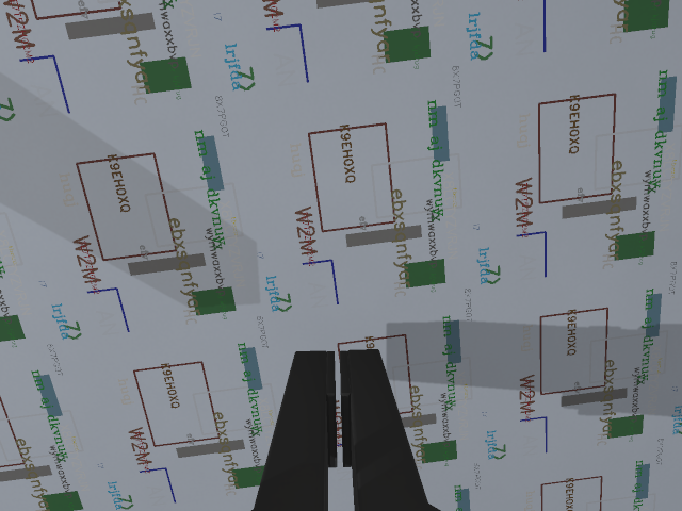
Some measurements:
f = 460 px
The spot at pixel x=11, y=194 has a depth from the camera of 10.3 centimetres.
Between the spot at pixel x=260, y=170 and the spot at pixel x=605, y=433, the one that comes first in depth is the spot at pixel x=260, y=170.
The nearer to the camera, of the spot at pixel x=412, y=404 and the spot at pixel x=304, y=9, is the spot at pixel x=304, y=9.
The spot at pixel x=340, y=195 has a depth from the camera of 10.6 centimetres.
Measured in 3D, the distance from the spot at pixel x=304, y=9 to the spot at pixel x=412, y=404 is 9.8 centimetres.
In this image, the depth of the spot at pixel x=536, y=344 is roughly 11.9 centimetres.
